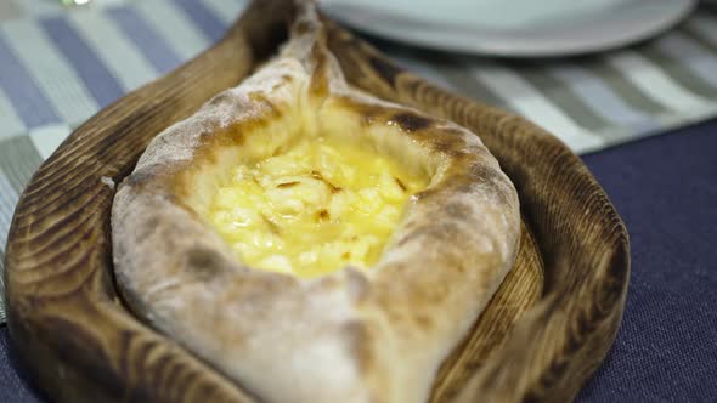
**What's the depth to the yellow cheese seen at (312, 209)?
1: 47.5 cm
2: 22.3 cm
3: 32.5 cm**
1

